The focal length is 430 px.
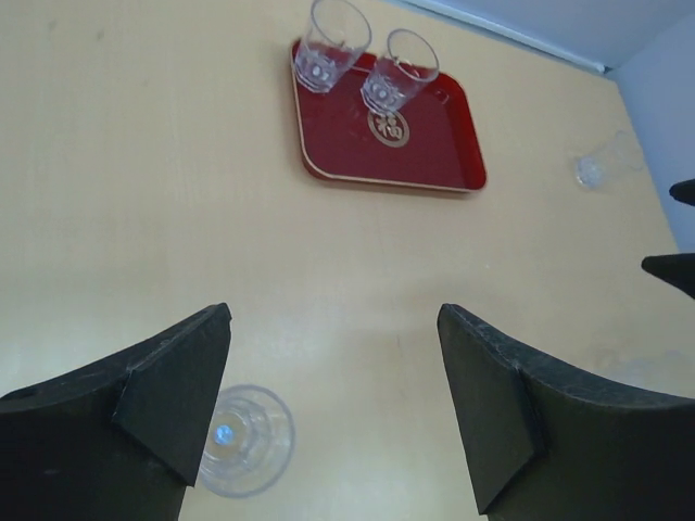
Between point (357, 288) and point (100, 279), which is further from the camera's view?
point (357, 288)

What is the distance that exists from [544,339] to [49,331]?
0.484 meters

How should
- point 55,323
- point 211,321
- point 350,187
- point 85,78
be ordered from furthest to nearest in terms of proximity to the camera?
point 350,187 → point 85,78 → point 55,323 → point 211,321

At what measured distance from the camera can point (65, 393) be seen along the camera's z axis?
7.3 cm

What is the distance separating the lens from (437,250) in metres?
0.463

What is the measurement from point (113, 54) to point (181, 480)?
0.382 metres

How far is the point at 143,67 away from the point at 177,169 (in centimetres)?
10.1

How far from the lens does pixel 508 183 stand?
21.90 inches

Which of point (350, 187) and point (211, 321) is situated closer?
point (211, 321)

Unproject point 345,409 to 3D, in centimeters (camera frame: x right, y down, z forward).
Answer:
(-0.4, 12.2, 36.1)

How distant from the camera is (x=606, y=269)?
600 millimetres

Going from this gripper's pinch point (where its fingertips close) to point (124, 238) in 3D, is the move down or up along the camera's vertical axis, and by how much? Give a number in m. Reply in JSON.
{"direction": "up", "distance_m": 0.038}

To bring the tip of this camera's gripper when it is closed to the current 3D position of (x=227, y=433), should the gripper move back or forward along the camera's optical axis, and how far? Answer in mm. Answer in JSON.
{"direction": "forward", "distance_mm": 163}

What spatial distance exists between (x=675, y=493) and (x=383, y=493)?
348mm

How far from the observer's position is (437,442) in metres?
0.391

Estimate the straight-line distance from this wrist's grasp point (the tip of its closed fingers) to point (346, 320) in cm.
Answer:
24.0

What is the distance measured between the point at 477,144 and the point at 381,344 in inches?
11.18

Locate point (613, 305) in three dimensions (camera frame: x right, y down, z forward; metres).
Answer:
(0.362, 0.054, 0.580)

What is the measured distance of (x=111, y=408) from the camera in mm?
76

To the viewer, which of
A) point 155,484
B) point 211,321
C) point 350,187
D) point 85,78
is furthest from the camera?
point 350,187

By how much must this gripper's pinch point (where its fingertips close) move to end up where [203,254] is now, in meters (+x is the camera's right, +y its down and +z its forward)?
(-0.114, -0.026, 0.196)

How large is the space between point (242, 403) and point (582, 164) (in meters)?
0.593

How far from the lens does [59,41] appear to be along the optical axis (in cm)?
34.3

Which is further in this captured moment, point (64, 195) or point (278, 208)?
point (278, 208)

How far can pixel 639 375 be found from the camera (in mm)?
560

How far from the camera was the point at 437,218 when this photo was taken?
1.565 ft

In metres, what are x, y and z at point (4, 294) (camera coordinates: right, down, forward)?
(-0.228, 0.019, 0.277)
